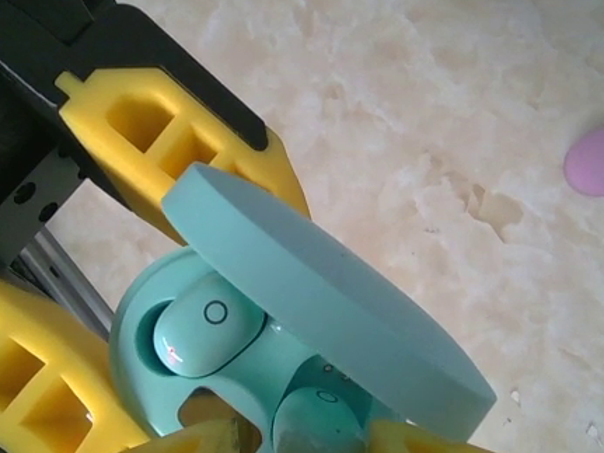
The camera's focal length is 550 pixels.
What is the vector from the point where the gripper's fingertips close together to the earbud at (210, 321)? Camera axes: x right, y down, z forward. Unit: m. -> -0.016, -0.020, 0.004
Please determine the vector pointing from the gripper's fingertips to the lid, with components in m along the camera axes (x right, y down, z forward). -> 0.000, -0.030, -0.019
